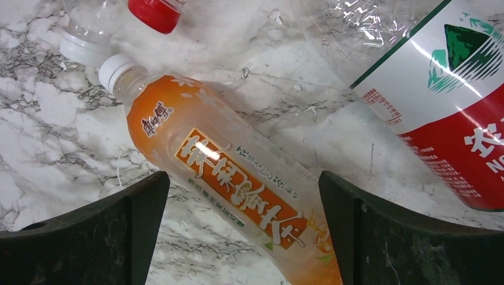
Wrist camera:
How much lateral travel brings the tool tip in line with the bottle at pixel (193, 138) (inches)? left by 1.1 in
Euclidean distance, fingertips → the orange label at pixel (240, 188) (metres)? approximately 0.008 m
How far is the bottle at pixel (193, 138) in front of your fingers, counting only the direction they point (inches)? approximately 0.6 in
